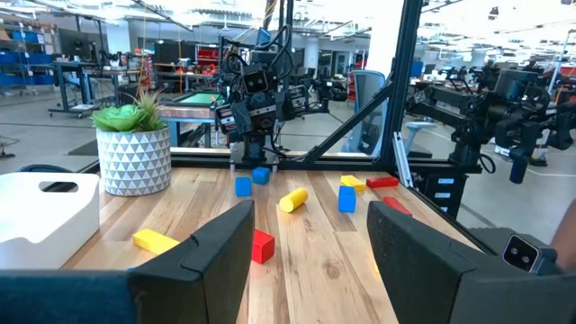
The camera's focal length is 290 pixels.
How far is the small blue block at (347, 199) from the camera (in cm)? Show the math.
Real size ≈ 5.1 cm
Opposite edges: (347, 186), (347, 211)
Size in the image = 211 - 186 = 25 px
Distance = focal length × real size / size in the image = 290 × 5.1 / 25 = 59.2 cm
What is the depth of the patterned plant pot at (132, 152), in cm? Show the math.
Real size ≈ 12.3 cm
Opposite edges: (133, 134), (134, 196)
Size in the image = √((134 - 133)² + (196 - 134)²) = 62 px
Distance = focal length × real size / size in the image = 290 × 12.3 / 62 = 57.5 cm
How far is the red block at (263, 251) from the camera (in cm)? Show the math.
Real size ≈ 3.9 cm
Opposite edges: (262, 263), (265, 233)
Size in the image = √((265 - 262)² + (263 - 233)²) = 30 px
Distance = focal length × real size / size in the image = 290 × 3.9 / 30 = 37.7 cm
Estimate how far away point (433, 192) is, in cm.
83.2
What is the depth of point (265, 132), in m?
0.72
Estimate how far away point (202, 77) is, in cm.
440.5
